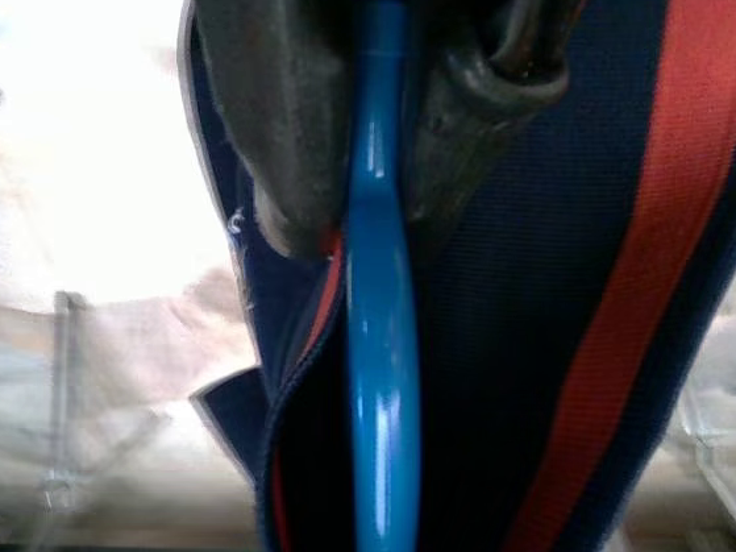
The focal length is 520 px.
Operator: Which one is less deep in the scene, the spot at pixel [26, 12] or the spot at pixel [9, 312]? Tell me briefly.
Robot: That would be the spot at pixel [26, 12].
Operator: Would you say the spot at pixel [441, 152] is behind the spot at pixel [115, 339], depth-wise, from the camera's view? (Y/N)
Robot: N.
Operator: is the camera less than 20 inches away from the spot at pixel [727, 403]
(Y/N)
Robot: N.
